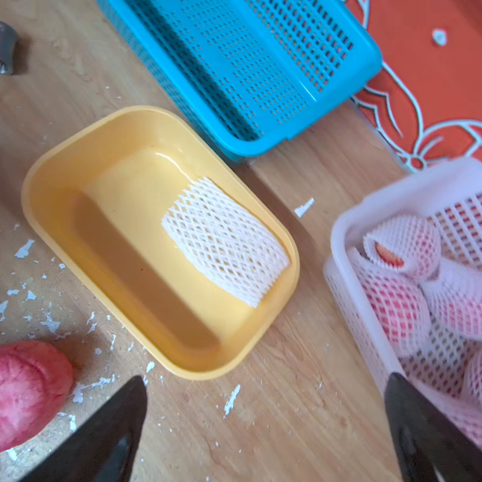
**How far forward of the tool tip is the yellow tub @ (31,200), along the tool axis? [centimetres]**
15 cm

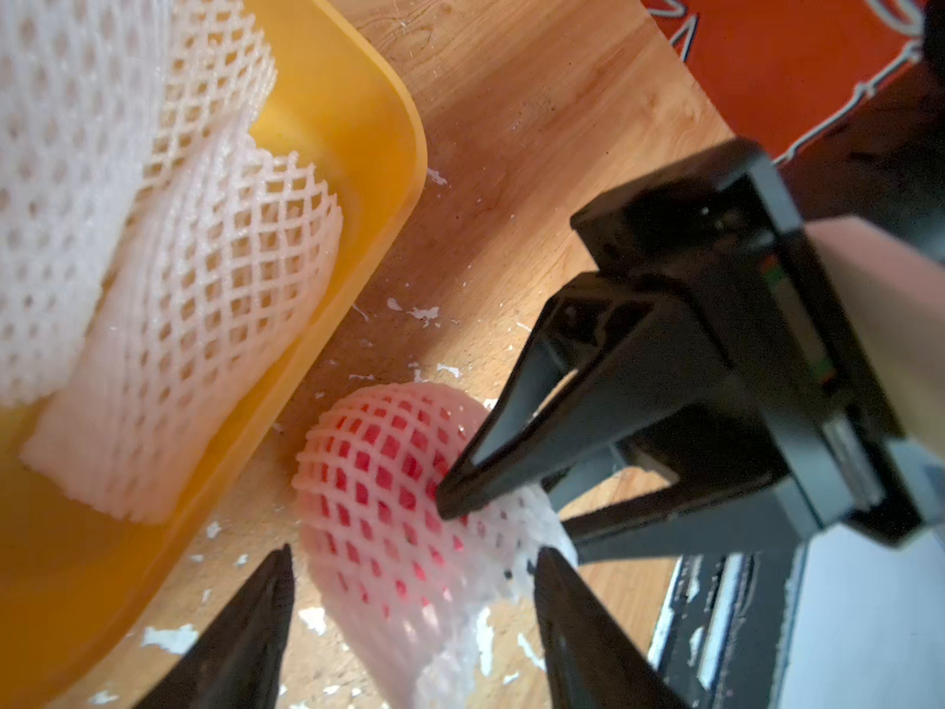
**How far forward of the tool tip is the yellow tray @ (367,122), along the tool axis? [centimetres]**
15 cm

